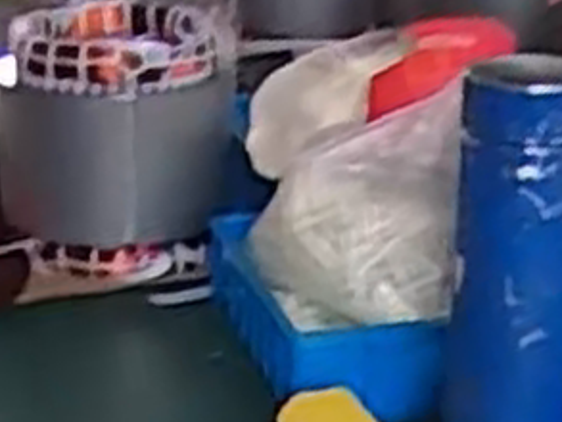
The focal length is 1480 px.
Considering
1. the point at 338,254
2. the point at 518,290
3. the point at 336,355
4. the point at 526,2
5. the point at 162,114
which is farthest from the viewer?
the point at 526,2

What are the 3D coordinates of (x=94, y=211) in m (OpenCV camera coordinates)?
(-0.129, 0.001, 1.042)

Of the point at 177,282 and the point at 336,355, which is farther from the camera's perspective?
the point at 177,282

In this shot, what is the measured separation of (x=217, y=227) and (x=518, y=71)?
1.164 ft

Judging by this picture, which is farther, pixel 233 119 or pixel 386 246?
pixel 233 119

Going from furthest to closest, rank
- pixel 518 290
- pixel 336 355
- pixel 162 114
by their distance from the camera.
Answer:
1. pixel 162 114
2. pixel 336 355
3. pixel 518 290

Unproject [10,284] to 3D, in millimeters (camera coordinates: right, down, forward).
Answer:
(-173, 48, 962)

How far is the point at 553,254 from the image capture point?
2.247ft

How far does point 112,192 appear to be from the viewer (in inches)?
40.64

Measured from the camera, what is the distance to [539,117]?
0.658m

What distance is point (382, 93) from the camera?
0.969 m

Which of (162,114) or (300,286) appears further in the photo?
(162,114)

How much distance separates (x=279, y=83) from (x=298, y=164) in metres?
0.116

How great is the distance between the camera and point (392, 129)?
882mm

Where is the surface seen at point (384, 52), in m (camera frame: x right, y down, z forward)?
(0.069, -0.105, 0.989)

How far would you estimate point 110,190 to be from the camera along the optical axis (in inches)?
40.59

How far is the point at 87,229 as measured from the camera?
41.37 inches

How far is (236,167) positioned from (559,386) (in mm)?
387

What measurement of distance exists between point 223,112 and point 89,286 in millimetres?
151

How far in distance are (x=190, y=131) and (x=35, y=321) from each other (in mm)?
167

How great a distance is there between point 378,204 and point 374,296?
0.197 ft

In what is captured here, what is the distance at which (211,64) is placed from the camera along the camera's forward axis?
39.96 inches

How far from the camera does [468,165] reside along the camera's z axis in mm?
678
